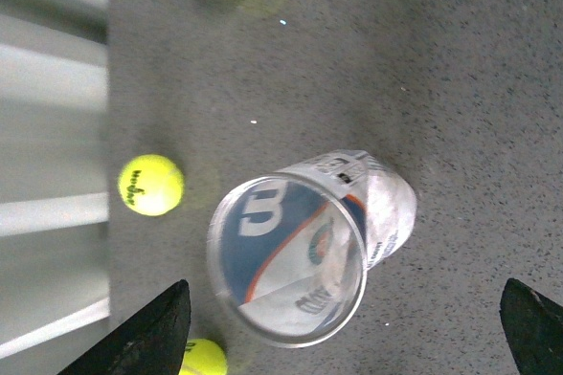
Question: Would you need to slide right to line up with the yellow-green felt tennis ball at (149,185)?
(1) Yes (2) No
Answer: (2)

Question: Given the gripper's current pointing direction, how far ahead of the fingertips is the yellow-green felt tennis ball at (149,185)?
(1) 13.2 cm (2) 28.9 cm (3) 6.1 cm
Answer: (2)

